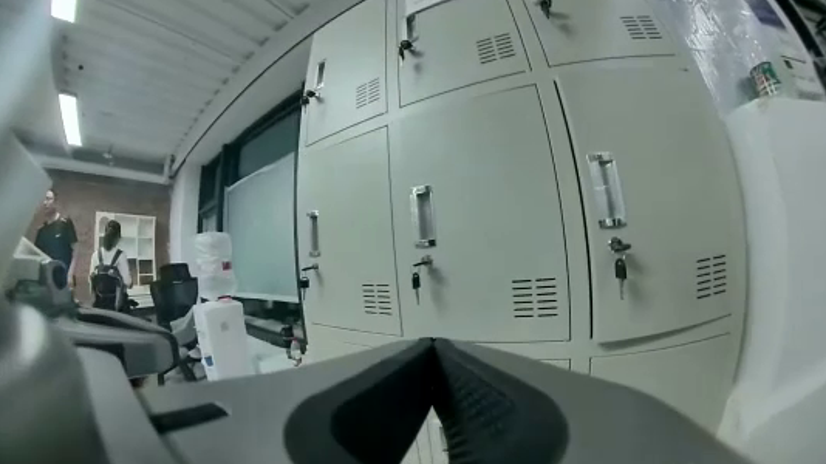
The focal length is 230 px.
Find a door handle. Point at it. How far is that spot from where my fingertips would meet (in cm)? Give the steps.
Where the fingertips would meet: at (419, 335), depth ≈ 10.7 cm
Door handle: at (421, 197), depth ≈ 41.4 cm
Forward = object depth - fingertip depth = 41.4 - 10.7 = 30.7 cm
Right of the fingertips ≈ -1.6 cm
Down from the fingertips ≈ -10.5 cm
Total distance = √(forward² + right² + down²) = √(30.7² + (-1.6)² + (-10.5)²) = 32.5 cm
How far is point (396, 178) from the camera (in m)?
0.437
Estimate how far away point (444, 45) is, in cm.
41.3
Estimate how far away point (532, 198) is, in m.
0.341
